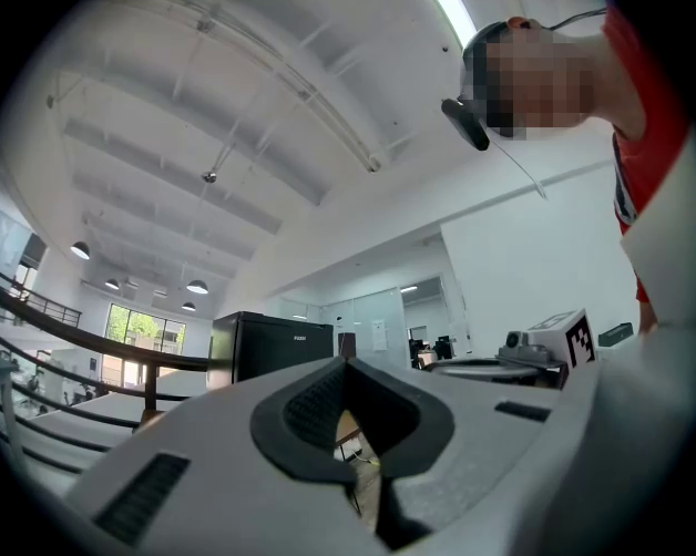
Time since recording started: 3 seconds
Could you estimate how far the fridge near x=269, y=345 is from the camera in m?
around 0.49 m
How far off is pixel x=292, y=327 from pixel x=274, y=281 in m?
around 2.95 m
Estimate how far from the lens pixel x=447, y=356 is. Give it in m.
around 4.79 m
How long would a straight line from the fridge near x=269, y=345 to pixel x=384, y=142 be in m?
around 2.66 m
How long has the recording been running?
The recording has been running for 3 seconds.
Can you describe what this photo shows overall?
A wide, fisheye view from a gripper looks across a bright indoor space with a high white ceiling, dark railings and a black box-shaped appliance. The pale gripper body with its black jaws fills the foreground. A person in a red top, wearing something dark on their head, leans in at the upper right with their face blurred out.
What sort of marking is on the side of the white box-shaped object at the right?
It has a black and white square marker pattern, like a printed tracking tag.
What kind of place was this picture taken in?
A bright, open office-like space
